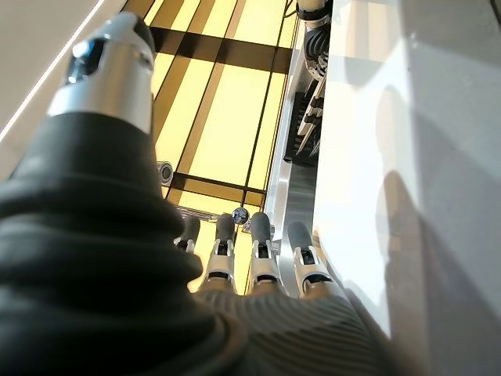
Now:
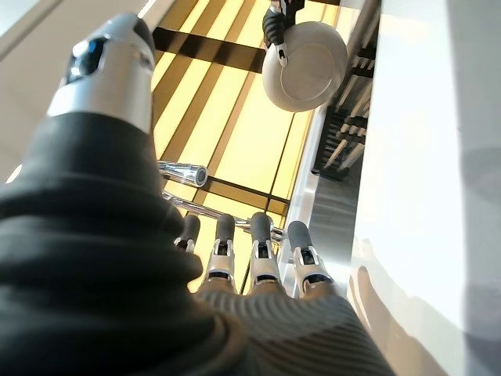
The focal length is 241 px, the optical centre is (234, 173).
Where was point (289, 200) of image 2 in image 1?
[265, 191]
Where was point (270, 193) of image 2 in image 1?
[246, 185]
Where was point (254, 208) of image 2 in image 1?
[230, 202]
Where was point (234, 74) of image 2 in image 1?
[201, 64]
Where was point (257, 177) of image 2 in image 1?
[232, 169]
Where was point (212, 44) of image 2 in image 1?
[176, 34]
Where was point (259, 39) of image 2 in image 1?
[224, 27]
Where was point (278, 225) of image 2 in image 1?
hidden
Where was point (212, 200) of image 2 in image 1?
[188, 198]
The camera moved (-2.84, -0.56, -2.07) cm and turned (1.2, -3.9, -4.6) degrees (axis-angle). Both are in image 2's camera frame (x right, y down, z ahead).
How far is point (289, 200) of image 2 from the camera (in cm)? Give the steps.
Same point in image 1: (265, 191)
Lens distortion: small
With the camera's turn undone = (265, 191) rotated by (-1.2, 3.9, 4.6) degrees = (280, 199)
Shift in x = 280 − 289 = -9 px, too small to triangulate
Depth by eye ≈ 70.0 cm
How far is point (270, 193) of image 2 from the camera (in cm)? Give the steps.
Same point in image 1: (246, 185)
Lens distortion: small
With the camera's turn undone = (246, 185) rotated by (-1.2, 3.9, 4.6) degrees = (261, 192)
Shift in x = 261 − 270 = -9 px, too small to triangulate
Depth by eye ≈ 74.7 cm
